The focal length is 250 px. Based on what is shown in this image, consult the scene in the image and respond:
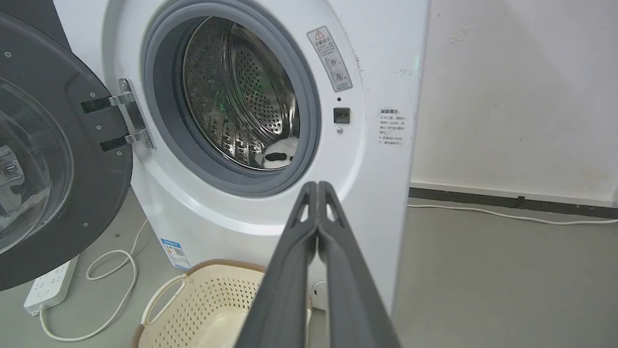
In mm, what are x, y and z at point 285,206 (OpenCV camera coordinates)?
(-46, 63, 489)

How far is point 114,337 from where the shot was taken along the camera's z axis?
1.968 feet

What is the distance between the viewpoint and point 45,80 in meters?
0.421

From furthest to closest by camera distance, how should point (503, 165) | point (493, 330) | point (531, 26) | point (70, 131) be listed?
1. point (503, 165)
2. point (531, 26)
3. point (493, 330)
4. point (70, 131)

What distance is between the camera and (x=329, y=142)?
1.342 ft

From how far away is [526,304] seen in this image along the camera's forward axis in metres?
0.564

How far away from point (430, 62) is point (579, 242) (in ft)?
2.334

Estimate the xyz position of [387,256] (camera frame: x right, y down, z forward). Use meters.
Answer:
(0.143, 0.148, 0.436)

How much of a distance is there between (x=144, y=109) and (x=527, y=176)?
1088mm

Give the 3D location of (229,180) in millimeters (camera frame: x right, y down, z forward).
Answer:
(-172, 14, 547)

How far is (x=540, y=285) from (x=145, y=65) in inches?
41.04

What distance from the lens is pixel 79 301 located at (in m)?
0.707

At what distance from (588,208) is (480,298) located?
53.7 cm

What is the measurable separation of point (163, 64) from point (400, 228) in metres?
0.527

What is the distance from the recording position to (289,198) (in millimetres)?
479

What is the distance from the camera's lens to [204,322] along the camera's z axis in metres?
0.579

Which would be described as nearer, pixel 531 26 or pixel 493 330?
pixel 493 330

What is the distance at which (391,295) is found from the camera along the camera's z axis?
1.560ft

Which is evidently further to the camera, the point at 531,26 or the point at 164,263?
the point at 164,263

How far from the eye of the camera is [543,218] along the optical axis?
2.527 feet

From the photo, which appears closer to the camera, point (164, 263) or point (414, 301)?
point (414, 301)

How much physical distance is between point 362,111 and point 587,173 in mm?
866

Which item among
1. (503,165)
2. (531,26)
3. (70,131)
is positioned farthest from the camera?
(503,165)
